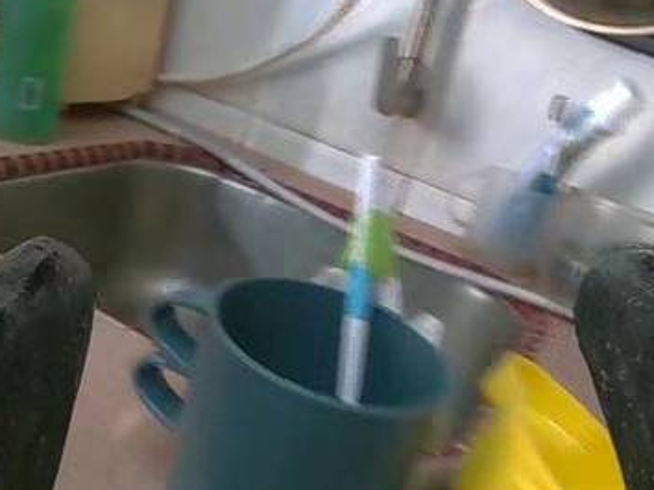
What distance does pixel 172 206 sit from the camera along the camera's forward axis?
72.4 cm

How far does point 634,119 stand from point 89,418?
1.726ft

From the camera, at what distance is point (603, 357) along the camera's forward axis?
9.6 cm

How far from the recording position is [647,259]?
94 millimetres

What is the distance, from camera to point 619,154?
0.657m

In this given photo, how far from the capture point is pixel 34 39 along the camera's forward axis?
1.898 ft

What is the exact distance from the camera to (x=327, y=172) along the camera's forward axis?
30.31 inches

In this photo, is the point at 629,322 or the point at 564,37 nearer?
the point at 629,322

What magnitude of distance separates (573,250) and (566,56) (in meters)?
0.185

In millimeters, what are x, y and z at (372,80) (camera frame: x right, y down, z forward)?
(44, -162, 734)

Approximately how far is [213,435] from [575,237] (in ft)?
1.392

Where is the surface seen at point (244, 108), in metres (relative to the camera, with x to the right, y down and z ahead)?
(-0.089, -0.147, 0.794)

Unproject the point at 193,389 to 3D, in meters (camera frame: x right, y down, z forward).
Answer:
(-0.044, 0.047, 0.242)

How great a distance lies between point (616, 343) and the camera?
0.305 feet

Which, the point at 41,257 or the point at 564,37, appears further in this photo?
the point at 564,37

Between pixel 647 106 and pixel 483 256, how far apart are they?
0.186 meters

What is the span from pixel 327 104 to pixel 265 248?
16.4 cm

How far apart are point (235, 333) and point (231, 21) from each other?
1.944ft

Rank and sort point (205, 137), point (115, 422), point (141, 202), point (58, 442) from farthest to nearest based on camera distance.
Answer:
point (205, 137), point (141, 202), point (115, 422), point (58, 442)

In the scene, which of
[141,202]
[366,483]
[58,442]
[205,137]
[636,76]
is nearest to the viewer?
[58,442]

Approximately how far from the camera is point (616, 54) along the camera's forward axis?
642 mm

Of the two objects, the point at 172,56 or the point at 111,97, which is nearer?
the point at 111,97

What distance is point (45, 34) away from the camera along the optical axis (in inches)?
22.90
